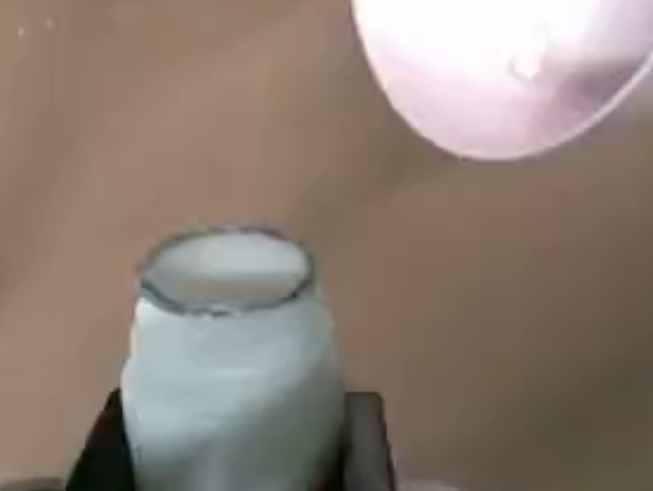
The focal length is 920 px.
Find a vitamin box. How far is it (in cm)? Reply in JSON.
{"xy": [229, 435], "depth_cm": 12.4}
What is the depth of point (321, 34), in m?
0.489
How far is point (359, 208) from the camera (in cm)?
45.3
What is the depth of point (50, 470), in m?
0.508
